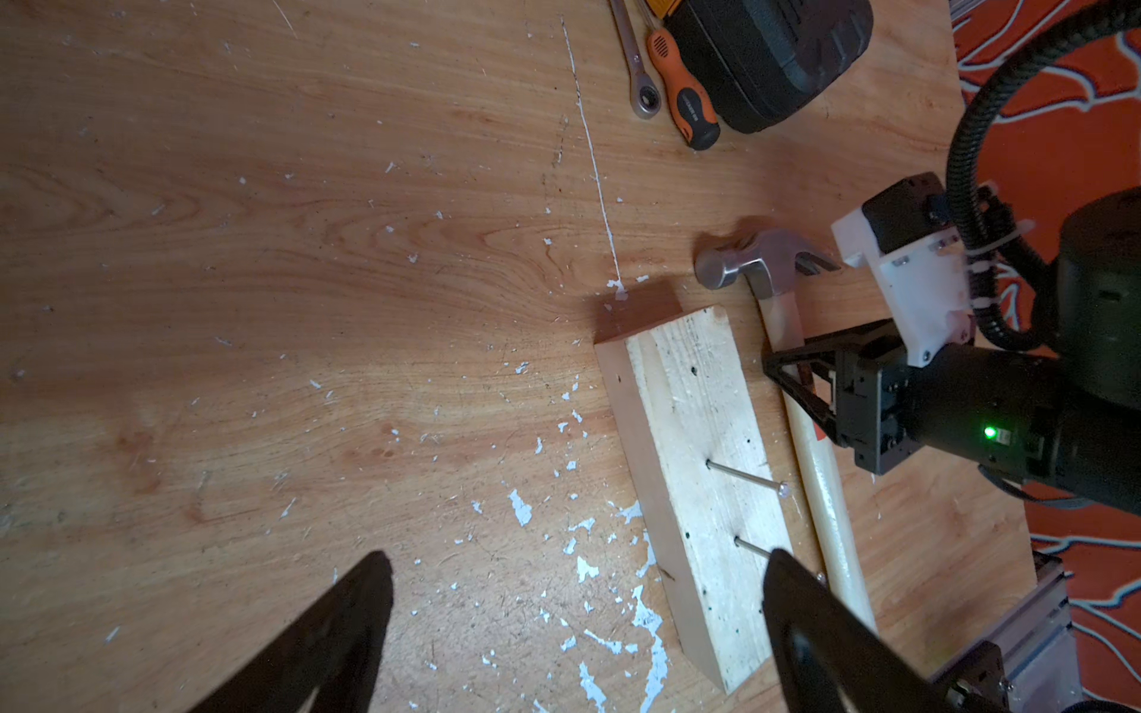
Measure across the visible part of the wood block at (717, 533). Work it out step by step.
Physical size ≈ 20.0 cm
Endpoints: (658, 323), (756, 670)
Size in pixels = √((756 - 658)² + (670 - 323)²) = 361 px
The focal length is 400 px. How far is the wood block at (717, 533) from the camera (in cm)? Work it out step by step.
Depth = focal length · physical size / size in pixels = 400 · 20.0 / 361 = 22.2 cm
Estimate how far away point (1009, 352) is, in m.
0.196
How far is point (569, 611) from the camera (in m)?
0.233
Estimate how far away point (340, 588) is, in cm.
7.9
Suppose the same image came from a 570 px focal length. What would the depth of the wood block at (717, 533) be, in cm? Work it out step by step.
Depth = focal length · physical size / size in pixels = 570 · 20.0 / 361 = 31.6 cm
